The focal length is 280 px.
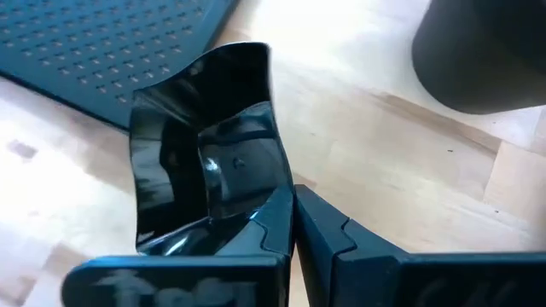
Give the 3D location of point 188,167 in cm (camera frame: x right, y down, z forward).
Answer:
(-5.0, 0.9, 16.6)

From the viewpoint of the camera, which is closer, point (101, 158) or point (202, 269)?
point (202, 269)

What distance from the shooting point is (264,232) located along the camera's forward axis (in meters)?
0.068

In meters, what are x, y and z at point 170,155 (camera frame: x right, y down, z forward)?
(-0.061, 0.002, 0.168)

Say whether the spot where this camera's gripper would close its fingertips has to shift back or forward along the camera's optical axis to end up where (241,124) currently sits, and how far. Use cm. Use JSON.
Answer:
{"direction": "forward", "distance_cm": 4.5}

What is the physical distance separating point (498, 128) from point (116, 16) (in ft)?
0.896

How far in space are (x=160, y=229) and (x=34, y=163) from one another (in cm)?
10.4

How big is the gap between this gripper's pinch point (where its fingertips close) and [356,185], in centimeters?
7.9

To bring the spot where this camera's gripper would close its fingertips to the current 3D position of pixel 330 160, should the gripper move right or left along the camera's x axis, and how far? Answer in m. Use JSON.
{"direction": "right", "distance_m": 0.027}

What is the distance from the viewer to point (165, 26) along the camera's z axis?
19.6cm

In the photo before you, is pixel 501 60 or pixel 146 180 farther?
pixel 146 180

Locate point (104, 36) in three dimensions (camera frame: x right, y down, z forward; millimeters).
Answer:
(-120, -83, 197)

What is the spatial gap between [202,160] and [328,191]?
0.263 ft

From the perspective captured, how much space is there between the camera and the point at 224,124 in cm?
15.9

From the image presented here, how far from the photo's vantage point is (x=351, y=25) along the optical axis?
0.195m

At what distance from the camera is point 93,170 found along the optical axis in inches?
7.22

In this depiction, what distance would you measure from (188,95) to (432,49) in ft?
0.468

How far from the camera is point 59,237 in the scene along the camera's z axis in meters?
0.176

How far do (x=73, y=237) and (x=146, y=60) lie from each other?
4.94 inches

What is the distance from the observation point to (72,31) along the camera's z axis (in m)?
0.199

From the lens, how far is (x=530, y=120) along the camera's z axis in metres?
0.178

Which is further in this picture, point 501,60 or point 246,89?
point 246,89

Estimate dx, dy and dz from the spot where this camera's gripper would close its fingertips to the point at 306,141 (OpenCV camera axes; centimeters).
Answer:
(1.2, -2.6, 7.2)

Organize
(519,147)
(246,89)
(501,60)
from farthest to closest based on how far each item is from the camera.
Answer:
1. (519,147)
2. (246,89)
3. (501,60)

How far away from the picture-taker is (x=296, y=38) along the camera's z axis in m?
0.195

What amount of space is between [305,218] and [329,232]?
0.013m

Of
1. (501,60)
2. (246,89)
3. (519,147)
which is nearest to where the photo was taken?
(501,60)
